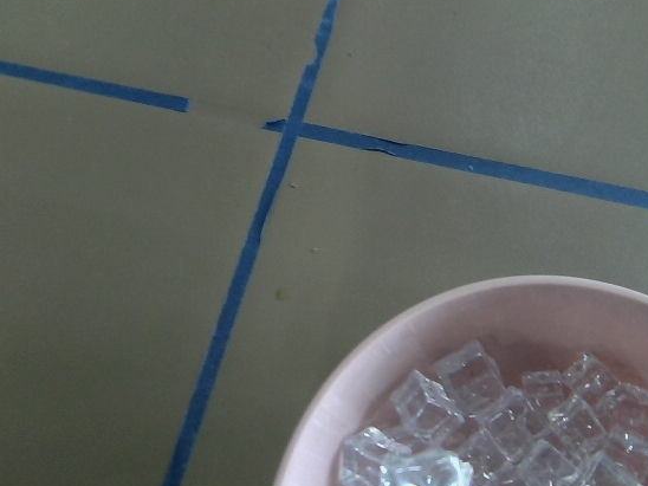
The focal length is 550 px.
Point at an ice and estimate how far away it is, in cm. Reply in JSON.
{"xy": [429, 414], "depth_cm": 25.1}
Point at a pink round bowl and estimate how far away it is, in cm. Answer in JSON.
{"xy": [535, 322], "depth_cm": 23.1}
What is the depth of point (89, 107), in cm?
36.2
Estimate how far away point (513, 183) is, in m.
0.319
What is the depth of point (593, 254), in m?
0.303
